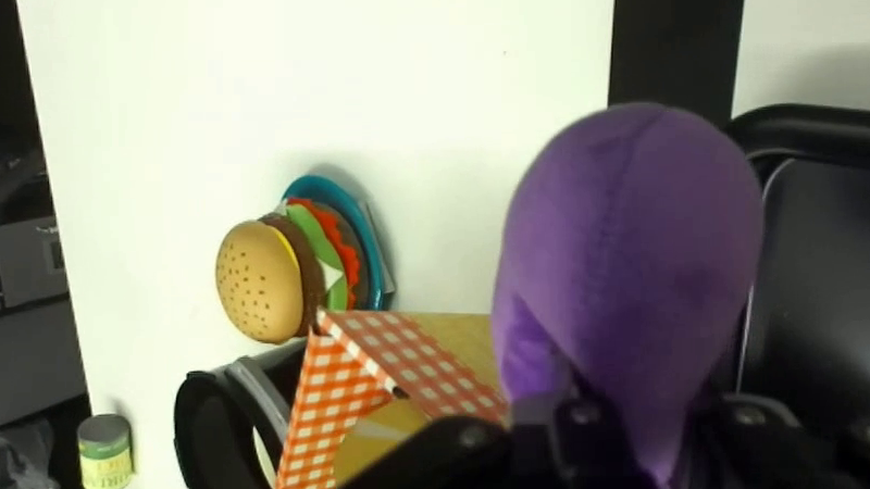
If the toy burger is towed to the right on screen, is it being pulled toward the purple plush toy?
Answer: yes
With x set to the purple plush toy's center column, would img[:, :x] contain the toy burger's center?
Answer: yes
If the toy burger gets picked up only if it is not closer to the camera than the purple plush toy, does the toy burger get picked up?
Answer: yes
